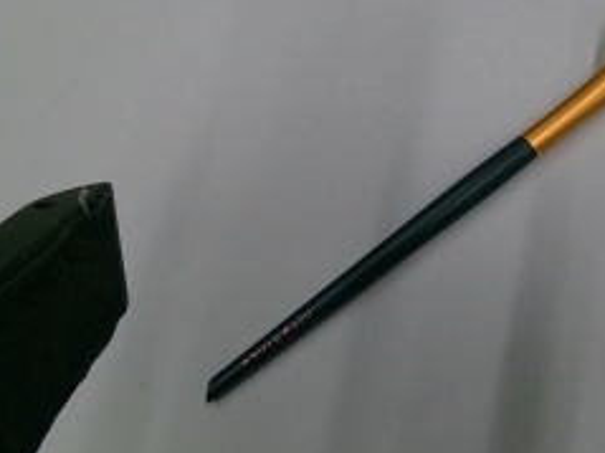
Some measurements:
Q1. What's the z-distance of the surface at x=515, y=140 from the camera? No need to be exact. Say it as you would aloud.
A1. Fourteen centimetres

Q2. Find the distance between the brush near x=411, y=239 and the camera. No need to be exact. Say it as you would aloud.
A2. Fourteen centimetres

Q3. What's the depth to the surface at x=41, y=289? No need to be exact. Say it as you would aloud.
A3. Seven centimetres

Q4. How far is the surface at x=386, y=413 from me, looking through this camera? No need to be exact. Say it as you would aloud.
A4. Fourteen centimetres

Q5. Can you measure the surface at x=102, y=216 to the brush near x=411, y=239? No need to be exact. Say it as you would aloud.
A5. Eight centimetres

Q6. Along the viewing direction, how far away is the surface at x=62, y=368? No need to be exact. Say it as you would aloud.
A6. Eight centimetres

